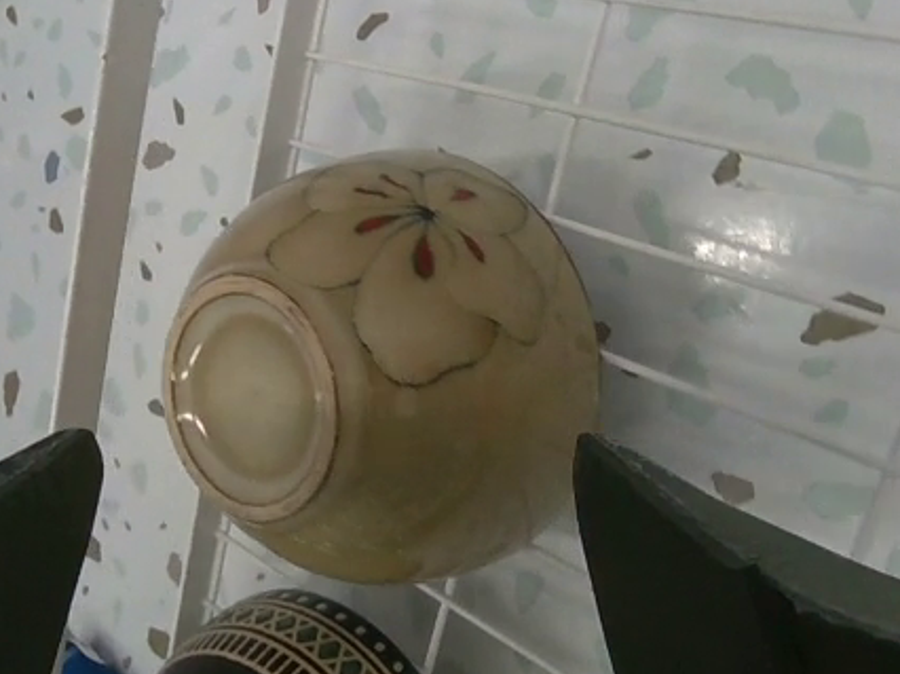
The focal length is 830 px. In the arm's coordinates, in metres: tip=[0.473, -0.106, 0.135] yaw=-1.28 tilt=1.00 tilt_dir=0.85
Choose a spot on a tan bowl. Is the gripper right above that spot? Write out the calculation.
Tan bowl: pixel (383, 345)
Spot straight below the gripper: (390, 433)
Gap right in the image ≈ -0.003 m
Gap up in the image ≈ 0.018 m
Image right, in the arm's axes = (cos(yaw), sin(yaw)) = (cos(-1.28), sin(-1.28)) = (0.287, -0.958)
Image up, in the arm's axes = (-sin(yaw), cos(yaw)) = (0.958, 0.287)
Move = gap right × image right + gap up × image up = -0.003 × (0.287, -0.958) + 0.018 × (0.958, 0.287) = (0.016, 0.008) m
New position = tip + move = (0.473, -0.106) + (0.016, 0.008) = (0.489, -0.098) m
Distance to move = √(0.016² + 0.008²) = 0.018 m
Lined up (within 0.02 m)? 0.018 < 0.02, so yes
